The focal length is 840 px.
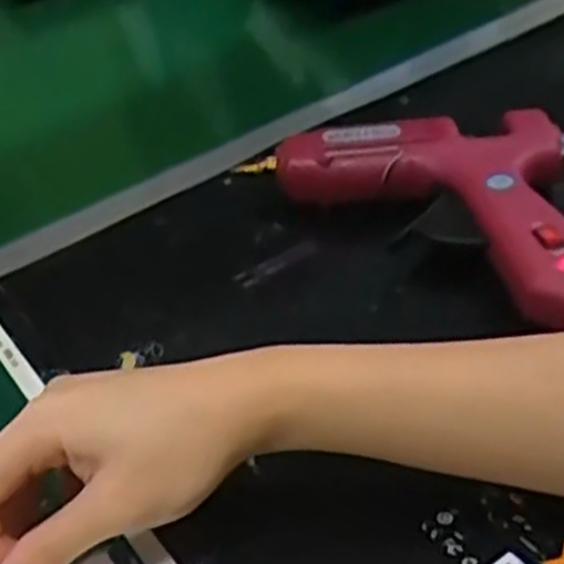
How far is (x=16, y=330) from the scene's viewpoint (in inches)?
15.64

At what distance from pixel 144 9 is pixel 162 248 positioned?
2.557 ft

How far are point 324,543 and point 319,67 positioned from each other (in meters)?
0.487

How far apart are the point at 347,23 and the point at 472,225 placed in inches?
13.07

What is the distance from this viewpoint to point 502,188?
415 millimetres

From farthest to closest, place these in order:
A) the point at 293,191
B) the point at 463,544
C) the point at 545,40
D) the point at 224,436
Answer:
the point at 545,40 → the point at 293,191 → the point at 463,544 → the point at 224,436

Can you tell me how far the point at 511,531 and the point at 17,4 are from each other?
2.190ft

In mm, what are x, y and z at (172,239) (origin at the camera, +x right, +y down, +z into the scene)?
(-59, -22, 445)

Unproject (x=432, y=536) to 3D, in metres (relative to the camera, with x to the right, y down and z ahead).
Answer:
(0.054, 0.091, 0.304)

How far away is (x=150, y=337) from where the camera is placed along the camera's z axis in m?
0.395

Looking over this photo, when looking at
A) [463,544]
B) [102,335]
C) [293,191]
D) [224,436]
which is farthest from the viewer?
[293,191]

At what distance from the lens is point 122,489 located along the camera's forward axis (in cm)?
26.5

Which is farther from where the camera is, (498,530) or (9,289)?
(9,289)

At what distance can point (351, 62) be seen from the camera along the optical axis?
0.728 m

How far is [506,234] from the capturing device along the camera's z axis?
1.293ft

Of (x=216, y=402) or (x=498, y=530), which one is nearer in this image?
(x=216, y=402)

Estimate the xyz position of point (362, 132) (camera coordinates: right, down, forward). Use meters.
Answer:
(0.043, -0.079, 0.452)

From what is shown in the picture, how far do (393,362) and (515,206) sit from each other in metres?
0.153

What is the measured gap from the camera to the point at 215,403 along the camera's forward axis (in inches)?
10.70

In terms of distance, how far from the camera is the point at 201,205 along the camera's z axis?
1.521ft

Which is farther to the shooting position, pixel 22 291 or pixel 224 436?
pixel 22 291

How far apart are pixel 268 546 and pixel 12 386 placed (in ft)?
0.479

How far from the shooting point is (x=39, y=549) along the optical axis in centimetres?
26.2
